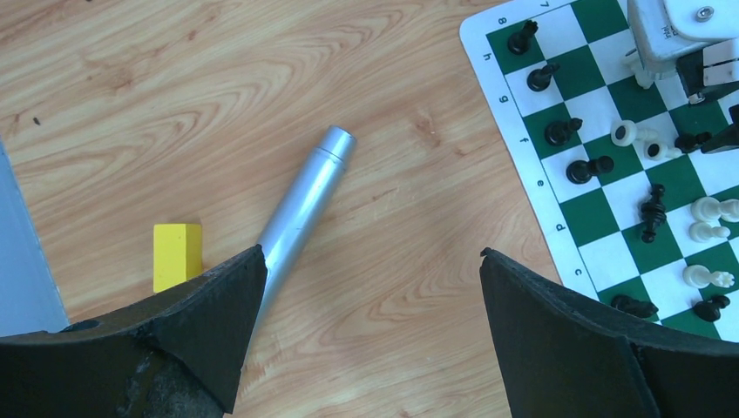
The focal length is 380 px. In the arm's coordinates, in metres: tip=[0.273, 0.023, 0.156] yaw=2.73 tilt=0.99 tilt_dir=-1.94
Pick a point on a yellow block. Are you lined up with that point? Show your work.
Yellow block: pixel (178, 237)
Spot straight below the gripper: (384, 254)
Gap right in the image ≈ -0.149 m
Gap up in the image ≈ 0.010 m
Image right, in the arm's axes = (cos(yaw), sin(yaw)) = (cos(2.73), sin(2.73)) = (-0.916, 0.400)
Image up, in the arm's axes = (-sin(yaw), cos(yaw)) = (-0.400, -0.916)
Move = gap right × image right + gap up × image up = -0.149 × (-0.916, 0.400) + 0.010 × (-0.400, -0.916) = (0.132, -0.069) m
New position = tip + move = (0.273, 0.023) + (0.132, -0.069) = (0.405, -0.046) m
Length of the move = √(0.132² + (-0.069)²) = 0.149 m
Lined up (within 0.02 m)? 0.149 ≥ 0.02, so no
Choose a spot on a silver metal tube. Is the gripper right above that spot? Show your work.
Silver metal tube: pixel (291, 225)
Spot straight below the gripper: (384, 254)
Gap right in the image ≈ -0.065 m
Gap up in the image ≈ 0.020 m
Image right, in the arm's axes = (cos(yaw), sin(yaw)) = (cos(2.73), sin(2.73)) = (-0.916, 0.400)
Image up, in the arm's axes = (-sin(yaw), cos(yaw)) = (-0.400, -0.916)
Move = gap right × image right + gap up × image up = -0.065 × (-0.916, 0.400) + 0.020 × (-0.400, -0.916) = (0.052, -0.044) m
New position = tip + move = (0.273, 0.023) + (0.052, -0.044) = (0.325, -0.021) m
Length of the move = √(0.052² + (-0.044)²) = 0.068 m
Lined up (within 0.02 m)? 0.068 ≥ 0.02, so no
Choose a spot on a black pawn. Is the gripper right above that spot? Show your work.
Black pawn: pixel (583, 169)
Spot straight below the gripper: (384, 254)
Gap right in the image ≈ 0.149 m
Gap up in the image ≈ 0.065 m
Image right, in the arm's axes = (cos(yaw), sin(yaw)) = (cos(2.73), sin(2.73)) = (-0.916, 0.400)
Image up, in the arm's axes = (-sin(yaw), cos(yaw)) = (-0.400, -0.916)
Move = gap right × image right + gap up × image up = 0.149 × (-0.916, 0.400) + 0.065 × (-0.400, -0.916) = (-0.162, 0.000) m
New position = tip + move = (0.273, 0.023) + (-0.162, 0.000) = (0.111, 0.023) m
Length of the move = √((-0.162)² + 0.000²) = 0.162 m
Lined up (within 0.02 m)? 0.162 ≥ 0.02, so no
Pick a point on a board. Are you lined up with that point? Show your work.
Board: pixel (609, 265)
Spot straight below the gripper: (384, 254)
Gap right in the image ≈ 0.174 m
Gap up in the image ≈ -0.006 m
Image right, in the arm's axes = (cos(yaw), sin(yaw)) = (cos(2.73), sin(2.73)) = (-0.916, 0.400)
Image up, in the arm's axes = (-sin(yaw), cos(yaw)) = (-0.400, -0.916)
Move = gap right × image right + gap up × image up = 0.174 × (-0.916, 0.400) + (-0.006) × (-0.400, -0.916) = (-0.157, 0.075) m
New position = tip + move = (0.273, 0.023) + (-0.157, 0.075) = (0.116, 0.098) m
Length of the move = √((-0.157)² + 0.075²) = 0.174 m
Lined up (within 0.02 m)? 0.174 ≥ 0.02, so no
